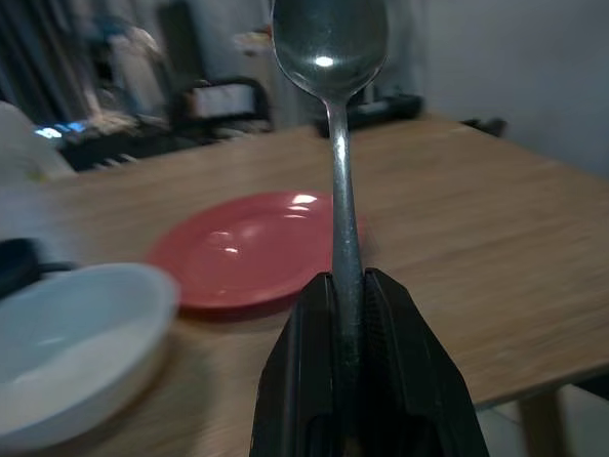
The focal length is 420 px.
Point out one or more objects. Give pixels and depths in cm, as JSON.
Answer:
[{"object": "spoon", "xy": [331, 51], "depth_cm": 13.6}]

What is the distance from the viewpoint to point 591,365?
212 millimetres

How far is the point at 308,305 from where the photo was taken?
8.3 cm

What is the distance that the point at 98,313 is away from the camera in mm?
294

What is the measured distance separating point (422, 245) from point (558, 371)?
0.137m

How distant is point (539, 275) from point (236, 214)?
0.884 feet

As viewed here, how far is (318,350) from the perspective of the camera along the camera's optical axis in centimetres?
7.1

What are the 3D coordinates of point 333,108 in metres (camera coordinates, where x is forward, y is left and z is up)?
(0.131, -0.009, 0.038)

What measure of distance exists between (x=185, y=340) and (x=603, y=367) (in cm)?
23.8

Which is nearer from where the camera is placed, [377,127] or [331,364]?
[331,364]

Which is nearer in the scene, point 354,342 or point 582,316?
point 354,342

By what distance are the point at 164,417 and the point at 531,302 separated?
22.5 cm

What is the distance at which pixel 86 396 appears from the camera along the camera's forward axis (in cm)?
20.6

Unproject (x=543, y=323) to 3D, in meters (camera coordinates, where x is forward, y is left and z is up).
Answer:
(0.238, -0.138, -0.055)

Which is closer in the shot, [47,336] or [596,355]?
[596,355]

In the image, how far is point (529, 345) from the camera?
226 millimetres

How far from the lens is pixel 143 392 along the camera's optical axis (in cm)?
23.5

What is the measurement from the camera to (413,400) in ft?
0.208
